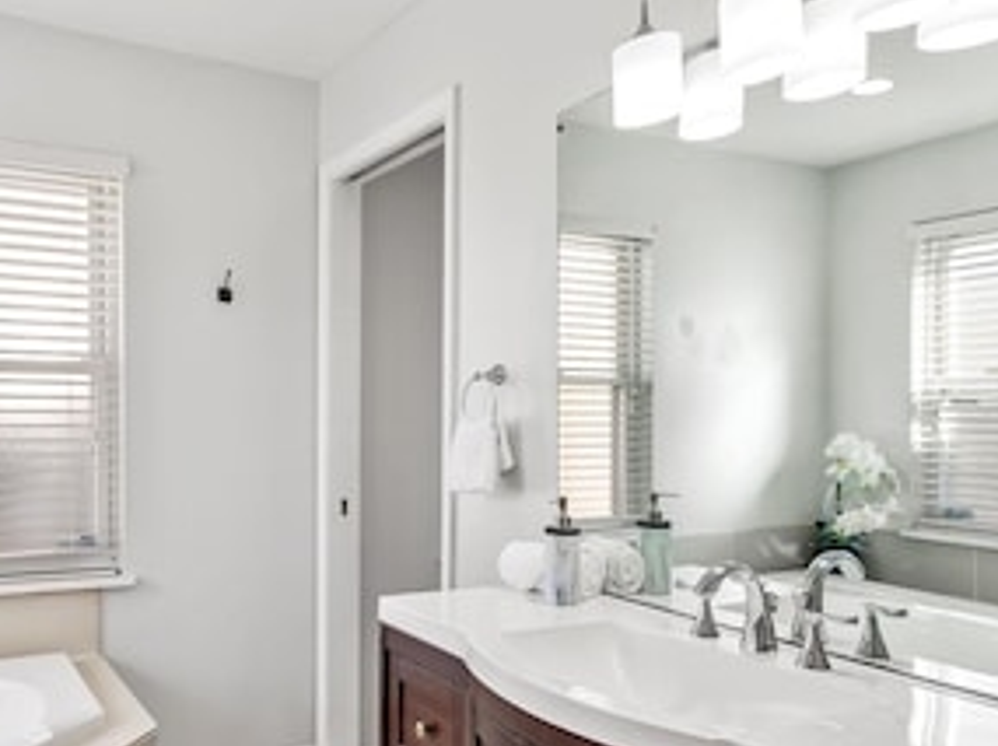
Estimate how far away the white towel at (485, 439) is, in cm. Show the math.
Edges: (480, 383), (480, 493)
True span: about 28.1 cm
Span in the image = 493 - 383 = 110 px
Focal length: about 920 px
Depth = focal length * true span / span in the image = 920 * 28.1 / 110 = 235.0 cm
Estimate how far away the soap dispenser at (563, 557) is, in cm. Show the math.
Edges: (561, 494), (564, 605)
True span: about 23.6 cm
Span in the image = sqrt((564 - 561)^2 + (605 - 494)^2) = 111 px
Depth = focal length * true span / span in the image = 920 * 23.6 / 111 = 195.6 cm
